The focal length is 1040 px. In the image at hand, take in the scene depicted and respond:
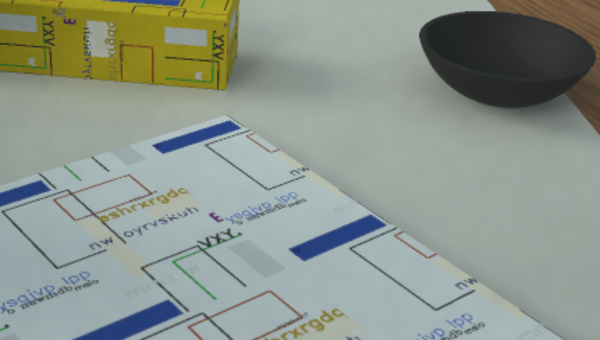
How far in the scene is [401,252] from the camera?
0.361 meters

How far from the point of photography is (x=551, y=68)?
0.508 metres

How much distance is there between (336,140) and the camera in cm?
45.1

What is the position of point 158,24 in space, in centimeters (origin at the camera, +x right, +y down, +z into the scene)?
(-6.5, -6.6, 47.1)

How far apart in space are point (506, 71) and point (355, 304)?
21.7cm

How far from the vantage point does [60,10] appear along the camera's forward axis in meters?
0.471

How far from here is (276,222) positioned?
373mm

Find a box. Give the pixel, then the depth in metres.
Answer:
[29,21], 0.475 metres

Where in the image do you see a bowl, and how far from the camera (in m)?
(506, 56), 0.522 m

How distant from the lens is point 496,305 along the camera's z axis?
33.8 centimetres

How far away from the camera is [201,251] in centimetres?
35.4

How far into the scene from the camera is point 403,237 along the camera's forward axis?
14.53 inches

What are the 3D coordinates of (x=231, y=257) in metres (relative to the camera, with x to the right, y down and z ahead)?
(-0.023, 0.029, 0.353)
